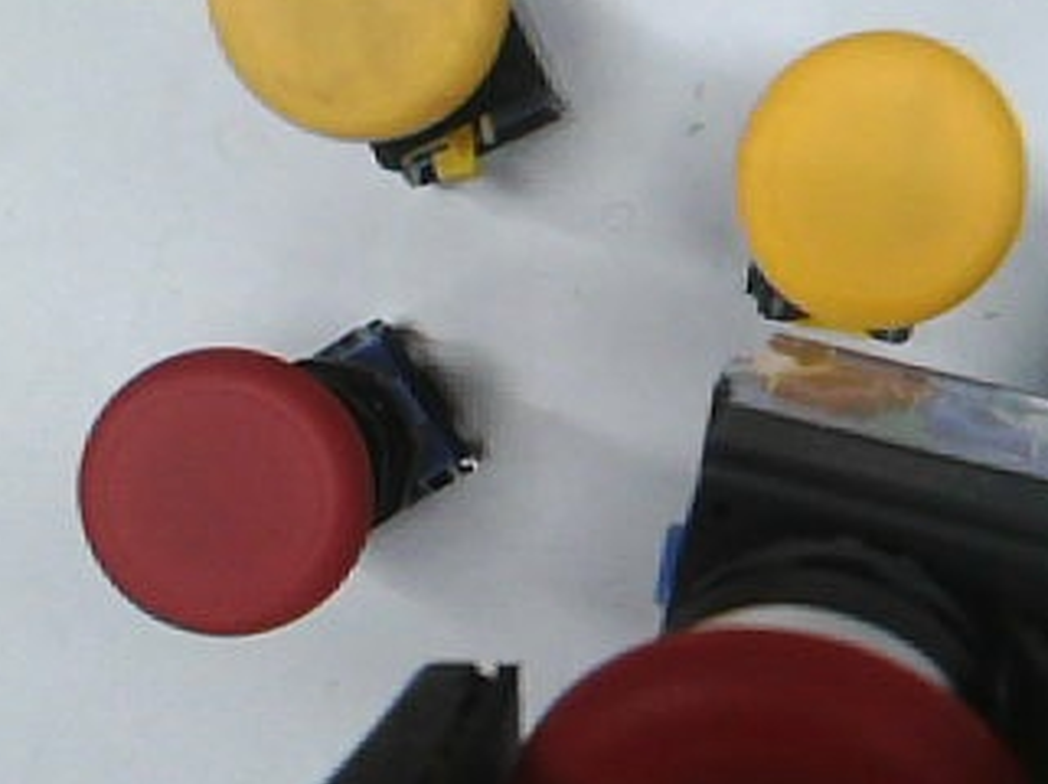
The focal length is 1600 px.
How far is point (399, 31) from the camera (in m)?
0.207
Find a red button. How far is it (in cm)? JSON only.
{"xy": [223, 485], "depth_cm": 21.3}
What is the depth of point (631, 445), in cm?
28.7
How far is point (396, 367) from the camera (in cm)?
26.6
